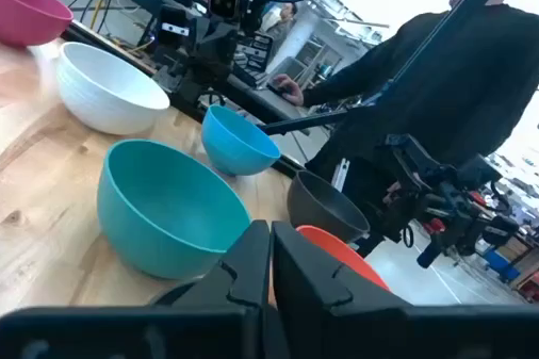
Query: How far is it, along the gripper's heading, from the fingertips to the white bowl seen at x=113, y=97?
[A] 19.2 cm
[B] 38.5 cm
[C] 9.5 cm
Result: [B] 38.5 cm
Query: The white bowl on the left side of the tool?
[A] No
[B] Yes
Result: [B] Yes
